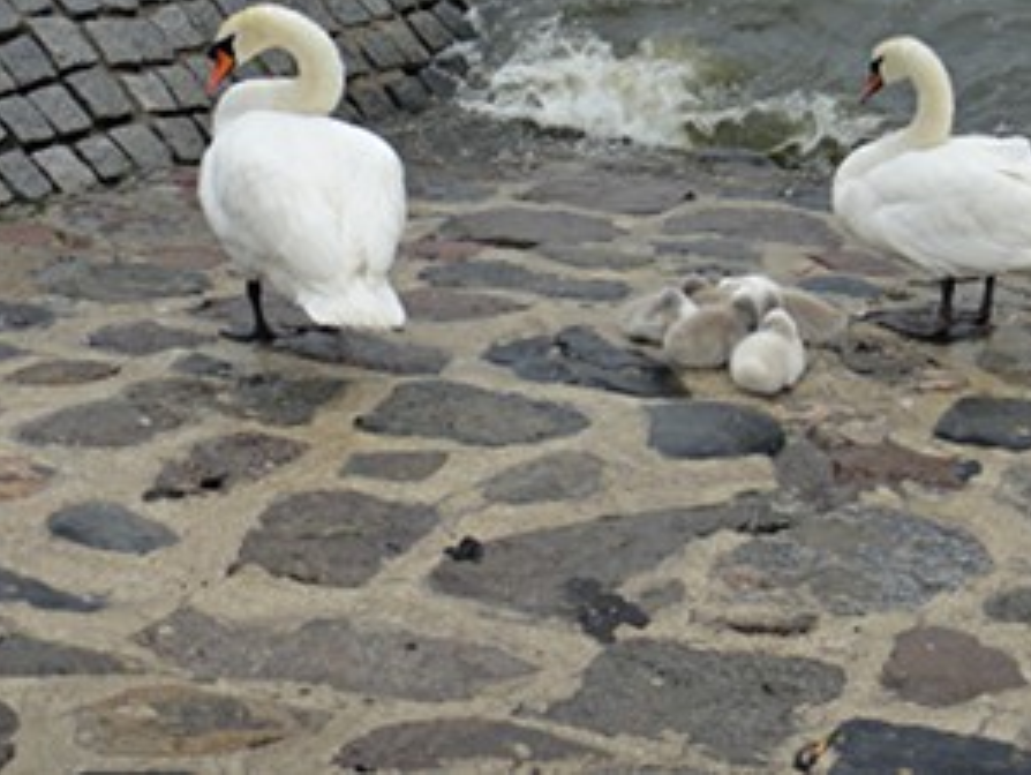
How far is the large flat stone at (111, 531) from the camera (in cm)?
504.1
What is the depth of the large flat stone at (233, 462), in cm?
543.4
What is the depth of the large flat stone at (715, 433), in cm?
570.7
